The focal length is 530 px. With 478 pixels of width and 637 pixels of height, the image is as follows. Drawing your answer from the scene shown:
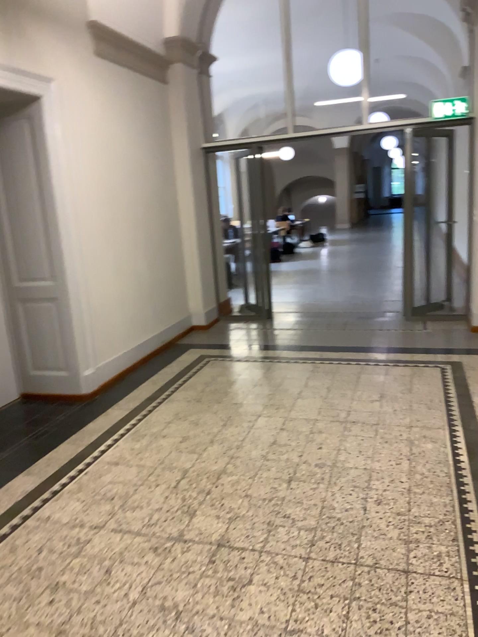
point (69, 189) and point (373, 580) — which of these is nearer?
point (373, 580)

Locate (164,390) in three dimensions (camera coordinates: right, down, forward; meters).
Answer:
(-0.61, 0.66, 4.40)

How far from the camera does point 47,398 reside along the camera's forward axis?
446 cm

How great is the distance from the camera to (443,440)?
10.5ft

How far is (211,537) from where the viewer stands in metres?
2.43

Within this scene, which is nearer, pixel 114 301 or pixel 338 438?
pixel 338 438

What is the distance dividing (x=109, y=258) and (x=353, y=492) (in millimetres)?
3002

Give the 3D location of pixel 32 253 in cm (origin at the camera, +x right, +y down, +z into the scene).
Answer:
(-166, -46, 428)

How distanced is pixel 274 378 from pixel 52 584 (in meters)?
2.60

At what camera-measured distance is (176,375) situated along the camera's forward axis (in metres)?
4.75

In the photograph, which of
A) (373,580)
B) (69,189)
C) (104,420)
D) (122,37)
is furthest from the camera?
(122,37)

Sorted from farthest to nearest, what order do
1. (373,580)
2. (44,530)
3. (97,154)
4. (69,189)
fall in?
(97,154) > (69,189) > (44,530) > (373,580)

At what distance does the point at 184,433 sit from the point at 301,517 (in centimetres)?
123

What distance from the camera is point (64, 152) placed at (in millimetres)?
4141

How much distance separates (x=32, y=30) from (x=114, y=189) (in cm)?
141

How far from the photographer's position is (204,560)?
227 cm

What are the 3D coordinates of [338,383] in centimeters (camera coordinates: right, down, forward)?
(81, 58, 430)

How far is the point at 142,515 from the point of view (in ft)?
8.67

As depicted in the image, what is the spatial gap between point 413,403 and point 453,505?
1.30 meters

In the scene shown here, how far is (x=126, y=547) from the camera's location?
2.40m

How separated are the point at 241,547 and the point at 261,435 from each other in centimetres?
114

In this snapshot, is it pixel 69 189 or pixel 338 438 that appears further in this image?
pixel 69 189

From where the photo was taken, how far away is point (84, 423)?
387 cm
